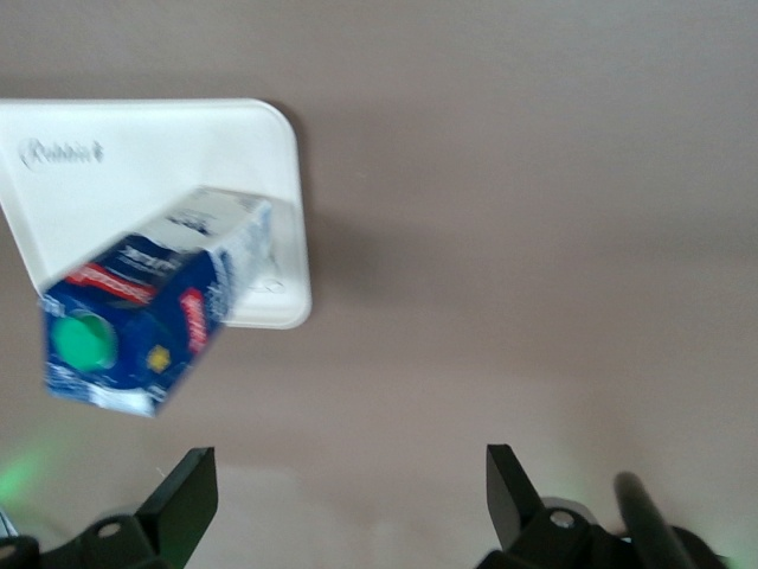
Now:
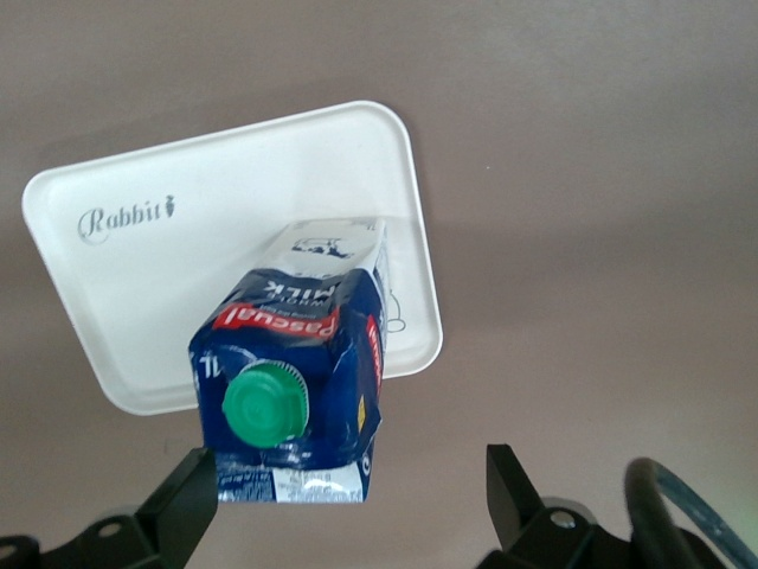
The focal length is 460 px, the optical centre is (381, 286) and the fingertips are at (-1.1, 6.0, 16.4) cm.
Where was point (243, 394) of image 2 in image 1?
[67, 332]
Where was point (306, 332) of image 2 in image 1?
[130, 296]
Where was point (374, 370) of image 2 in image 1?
[190, 330]
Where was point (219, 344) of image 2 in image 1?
[60, 292]
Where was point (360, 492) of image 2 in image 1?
[152, 412]
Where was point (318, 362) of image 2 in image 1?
[124, 321]
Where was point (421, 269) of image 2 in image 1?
[297, 246]
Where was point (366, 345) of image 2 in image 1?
[177, 312]
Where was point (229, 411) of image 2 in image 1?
[58, 341]
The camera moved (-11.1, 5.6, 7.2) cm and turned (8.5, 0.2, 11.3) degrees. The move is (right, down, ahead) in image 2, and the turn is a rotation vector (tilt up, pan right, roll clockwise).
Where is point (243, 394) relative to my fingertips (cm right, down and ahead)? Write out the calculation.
In image 1: (67, 332)
Lens distortion: small
Corrected for the turn = (67, 332) rotated by (-8.5, -0.2, -11.3) degrees = (76, 466)
Disparity in x = 76 − 243 = -167 px
Pixels from centre = 76 − 381 = -305 px
Depth = (focal length × move right − pixels from centre × move ahead) ÷ disparity = (460 × (-11.1) − (-305) × 7.2) ÷ (-167) = (-5106 − (-2196)) ÷ (-167) = -2910 ÷ (-167) = 17.4 cm
Right of the camera = (x − centre x) × depth ÷ focal length = (243 − 381) × 17.4 ÷ 460 = -5.2 cm
Down from the camera = (y − centre y) × depth ÷ focal length = (394 − 286) × 17.4 ÷ 460 = 4.1 cm
From the fingertips = (right, down, depth) − fingertips = (-5.2, 4.1, 17.4) − (-1.1, 6.0, 16.4) = (-4.1, -1.9, 1.0) cm
Is that point where the fingertips would close? no
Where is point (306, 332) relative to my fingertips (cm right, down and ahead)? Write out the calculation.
In image 1: (130, 296)
Lens distortion: small
Corrected for the turn = (130, 296) rotated by (-8.5, -0.2, -11.3) degrees = (136, 415)
Disparity in x = 136 − 306 = -170 px
Pixels from centre = 136 − 381 = -245 px
Depth = (focal length × move right − pixels from centre × move ahead) ÷ disparity = (460 × (-11.1) − (-245) × 7.2) ÷ (-170) = (-5106 − (-1764)) ÷ (-170) = -3342 ÷ (-170) = 19.7 cm
Right of the camera = (x − centre x) × depth ÷ focal length = (306 − 381) × 19.7 ÷ 460 = -3.2 cm
Down from the camera = (y − centre y) × depth ÷ focal length = (332 − 286) × 19.7 ÷ 460 = 2.0 cm
From the fingertips = (right, down, depth) − fingertips = (-3.2, 2.0, 19.7) − (-1.1, 6.0, 16.4) = (-2.1, -4.0, 3.3) cm
Is that point where the fingertips would close? no
